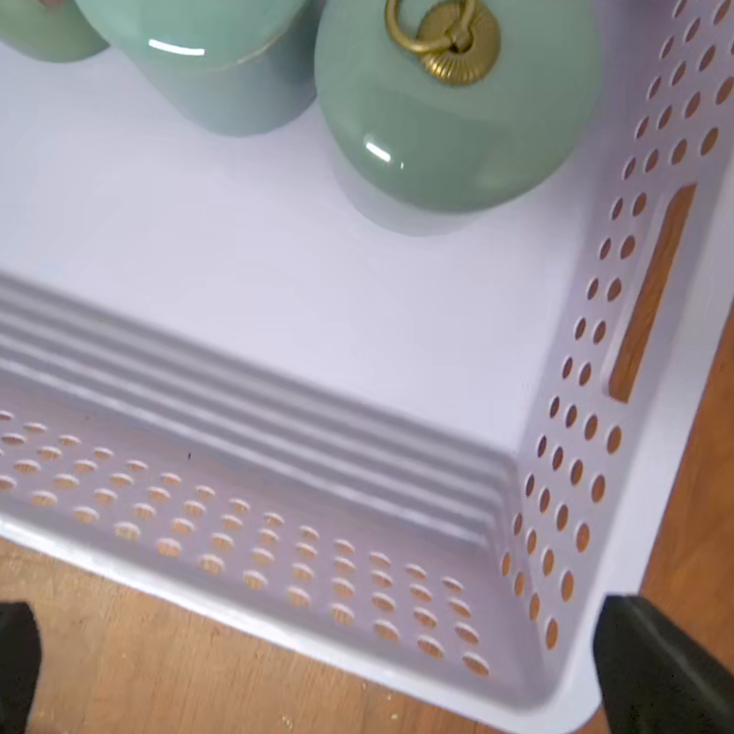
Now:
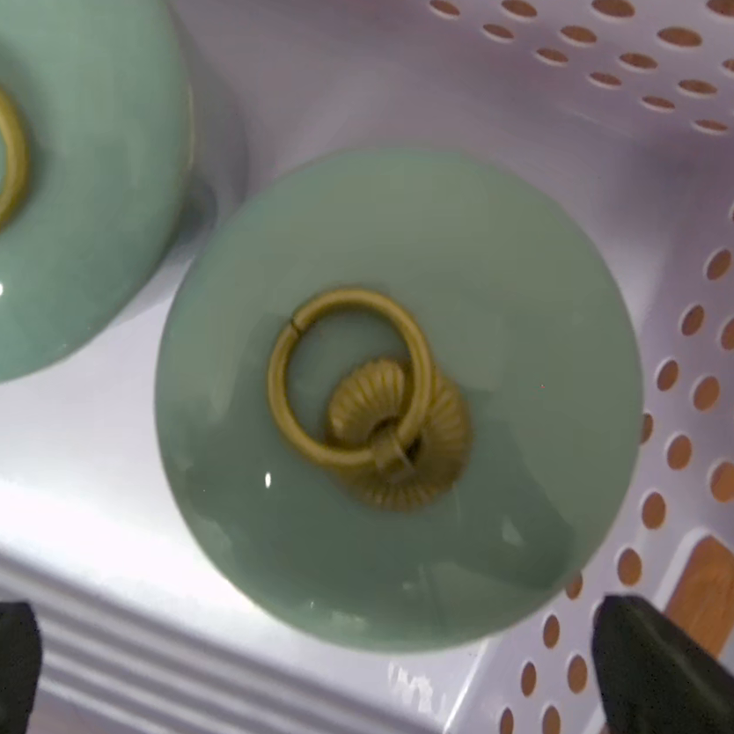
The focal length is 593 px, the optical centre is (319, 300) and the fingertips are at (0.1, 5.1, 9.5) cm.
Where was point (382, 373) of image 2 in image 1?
[448, 8]
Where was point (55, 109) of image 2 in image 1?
out of view
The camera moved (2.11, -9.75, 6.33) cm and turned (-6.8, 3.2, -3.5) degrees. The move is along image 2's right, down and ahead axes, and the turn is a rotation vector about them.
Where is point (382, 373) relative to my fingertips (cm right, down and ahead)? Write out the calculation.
In image 1: (448, 8)
Lens distortion: small, but non-square pixels can throw off triangulation
Depth by eye ≈ 8.4 cm
Right of the camera = (x − centre x) × depth / focal length = (382 − 319) × 8.4 / 593 = 0.9 cm
Down from the camera = (y − centre y) × depth / focal length = (373 − 300) × 8.4 / 593 = 1.0 cm
Offset = (right, down, depth) − fingertips = (0.9, 1.0, 8.4) − (0.1, 5.1, 9.5) = (0.8, -4.1, -1.1) cm
Would closing now pinch that exact spot? no
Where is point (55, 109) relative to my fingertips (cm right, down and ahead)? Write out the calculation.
In image 1: out of view, so can't triangulate
Depth by eye ≈ 8.1 cm
Right of the camera ≈ -3.6 cm
Down from the camera ≈ -2.4 cm
Offset = (right, down, depth) − fingertips = (-3.6, -2.4, 8.1) − (0.1, 5.1, 9.5) = (-3.7, -7.5, -1.4) cm
Would closing now pinch that exact spot? no
